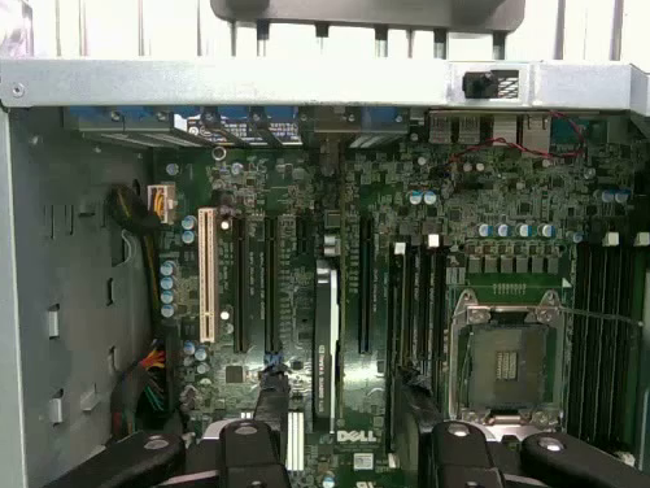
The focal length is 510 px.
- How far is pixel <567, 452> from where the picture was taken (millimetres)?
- 98 millimetres
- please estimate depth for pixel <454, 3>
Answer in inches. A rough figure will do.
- 9 inches
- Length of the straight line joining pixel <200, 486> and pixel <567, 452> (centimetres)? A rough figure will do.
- 7 centimetres
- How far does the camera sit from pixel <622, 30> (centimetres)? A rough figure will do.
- 24 centimetres
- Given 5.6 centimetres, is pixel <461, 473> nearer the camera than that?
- nope
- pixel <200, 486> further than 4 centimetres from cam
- yep
